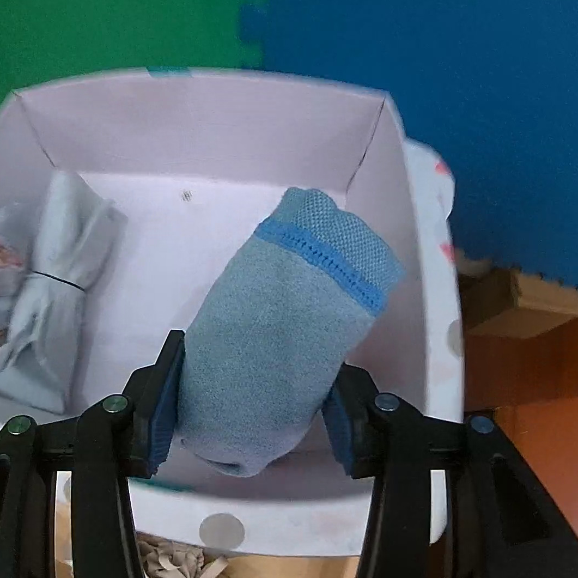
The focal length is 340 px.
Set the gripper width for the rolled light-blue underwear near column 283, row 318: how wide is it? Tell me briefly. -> Looks like 4.5 cm.
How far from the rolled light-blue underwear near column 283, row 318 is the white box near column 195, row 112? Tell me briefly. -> Around 19.6 cm.
